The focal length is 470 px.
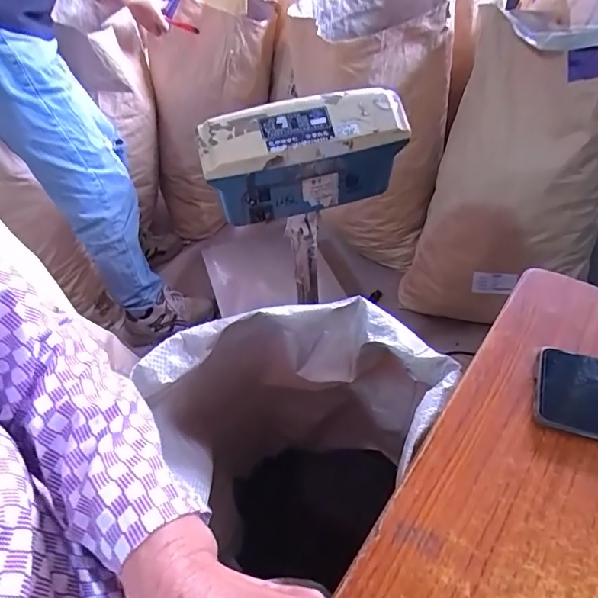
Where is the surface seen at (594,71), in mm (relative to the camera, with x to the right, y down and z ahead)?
(503, -387, 792)

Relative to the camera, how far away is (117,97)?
45.39 inches

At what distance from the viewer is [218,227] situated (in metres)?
1.442

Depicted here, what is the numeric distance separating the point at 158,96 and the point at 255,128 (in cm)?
86.2

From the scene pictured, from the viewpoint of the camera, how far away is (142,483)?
273mm

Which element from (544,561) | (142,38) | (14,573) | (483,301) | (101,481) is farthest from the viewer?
(142,38)

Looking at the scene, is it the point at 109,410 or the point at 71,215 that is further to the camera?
the point at 71,215

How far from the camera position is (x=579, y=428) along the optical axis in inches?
13.93

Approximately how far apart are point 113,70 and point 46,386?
1.032 meters

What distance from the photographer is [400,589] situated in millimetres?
299

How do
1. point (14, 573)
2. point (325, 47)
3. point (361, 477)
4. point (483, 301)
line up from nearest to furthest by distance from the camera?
1. point (14, 573)
2. point (361, 477)
3. point (325, 47)
4. point (483, 301)

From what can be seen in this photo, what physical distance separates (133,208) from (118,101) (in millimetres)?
306

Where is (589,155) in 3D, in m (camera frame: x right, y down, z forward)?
(0.502, -0.247, 0.805)

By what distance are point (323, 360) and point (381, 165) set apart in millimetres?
274

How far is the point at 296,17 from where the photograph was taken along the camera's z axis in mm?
1028

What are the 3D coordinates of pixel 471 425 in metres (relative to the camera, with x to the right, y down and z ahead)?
(0.136, 0.100, 0.368)

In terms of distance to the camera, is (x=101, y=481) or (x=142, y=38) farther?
(x=142, y=38)

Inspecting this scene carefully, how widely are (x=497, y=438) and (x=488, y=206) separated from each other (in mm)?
709

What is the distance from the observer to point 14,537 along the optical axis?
246mm

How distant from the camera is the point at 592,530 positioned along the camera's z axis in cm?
31.2

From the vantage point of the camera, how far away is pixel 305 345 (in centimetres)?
54.8

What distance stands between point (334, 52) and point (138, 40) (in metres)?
0.619

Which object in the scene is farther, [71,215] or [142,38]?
[142,38]
